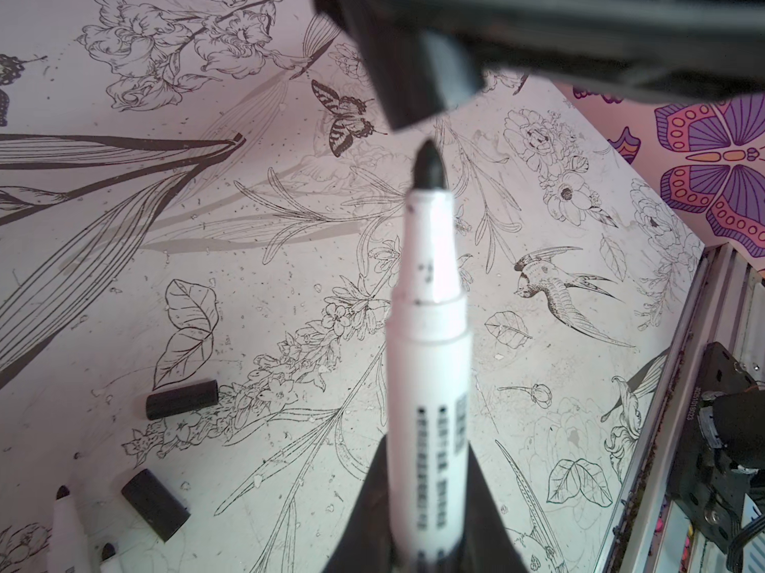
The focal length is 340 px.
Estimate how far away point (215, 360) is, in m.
0.22
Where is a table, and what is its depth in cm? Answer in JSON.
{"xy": [86, 289], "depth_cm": 21.3}
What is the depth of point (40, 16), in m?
0.27
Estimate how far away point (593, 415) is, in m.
0.32
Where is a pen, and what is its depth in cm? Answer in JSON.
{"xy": [428, 332], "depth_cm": 5.5}
